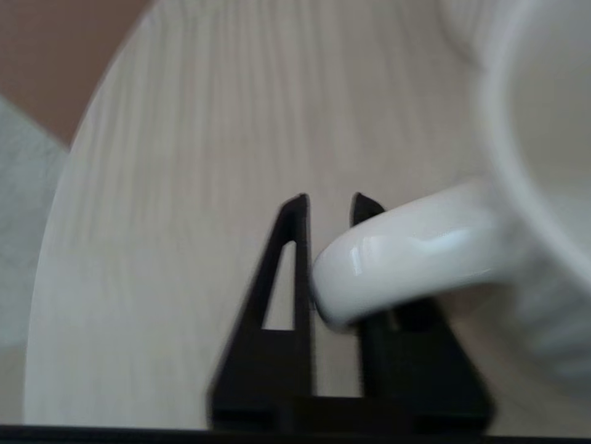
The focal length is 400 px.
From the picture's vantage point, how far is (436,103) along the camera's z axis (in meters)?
0.172

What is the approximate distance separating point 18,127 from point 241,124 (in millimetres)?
1540

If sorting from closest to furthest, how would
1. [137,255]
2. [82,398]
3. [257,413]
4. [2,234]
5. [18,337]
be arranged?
1. [257,413]
2. [82,398]
3. [137,255]
4. [18,337]
5. [2,234]

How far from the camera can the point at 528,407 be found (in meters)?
0.123

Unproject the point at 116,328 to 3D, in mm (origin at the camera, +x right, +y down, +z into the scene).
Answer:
(-74, 44, 164)

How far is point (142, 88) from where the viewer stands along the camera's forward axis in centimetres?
22.0

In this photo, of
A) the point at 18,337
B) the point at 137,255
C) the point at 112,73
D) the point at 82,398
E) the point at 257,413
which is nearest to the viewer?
the point at 257,413

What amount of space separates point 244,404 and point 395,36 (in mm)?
181

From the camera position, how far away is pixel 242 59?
214 millimetres

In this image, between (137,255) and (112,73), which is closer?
(137,255)

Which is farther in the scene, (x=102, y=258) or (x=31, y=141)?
(x=31, y=141)

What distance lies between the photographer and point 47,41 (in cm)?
37.4

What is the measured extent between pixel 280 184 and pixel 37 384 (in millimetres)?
129

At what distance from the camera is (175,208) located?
18.2cm

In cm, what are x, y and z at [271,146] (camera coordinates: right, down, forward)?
(-1.1, -3.4, 18.3)

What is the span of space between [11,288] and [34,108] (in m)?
0.919

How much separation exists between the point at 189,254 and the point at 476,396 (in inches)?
5.00

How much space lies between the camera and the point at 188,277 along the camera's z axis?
0.166m

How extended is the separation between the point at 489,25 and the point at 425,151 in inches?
2.62

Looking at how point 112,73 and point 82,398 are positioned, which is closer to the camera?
point 82,398

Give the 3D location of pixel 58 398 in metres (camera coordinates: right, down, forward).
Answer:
(-0.094, 0.070, 0.157)

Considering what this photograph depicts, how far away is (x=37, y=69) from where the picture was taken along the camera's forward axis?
1.314 ft

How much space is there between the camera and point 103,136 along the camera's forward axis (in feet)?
0.691
